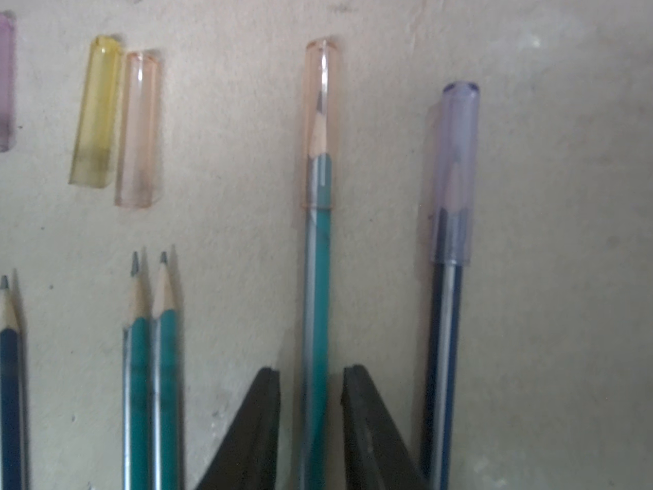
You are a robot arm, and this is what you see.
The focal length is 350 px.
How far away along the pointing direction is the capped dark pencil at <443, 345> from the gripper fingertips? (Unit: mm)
I'd say 6 mm.

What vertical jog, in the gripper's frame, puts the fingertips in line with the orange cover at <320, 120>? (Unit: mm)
Move the gripper 59 mm up.

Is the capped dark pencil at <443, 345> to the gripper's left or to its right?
Right for the capped dark pencil at <443, 345>.

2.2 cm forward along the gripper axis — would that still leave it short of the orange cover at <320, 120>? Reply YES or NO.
YES

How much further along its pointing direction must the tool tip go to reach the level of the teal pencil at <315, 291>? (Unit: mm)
About 17 mm.

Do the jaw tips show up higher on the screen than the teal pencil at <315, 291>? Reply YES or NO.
NO.

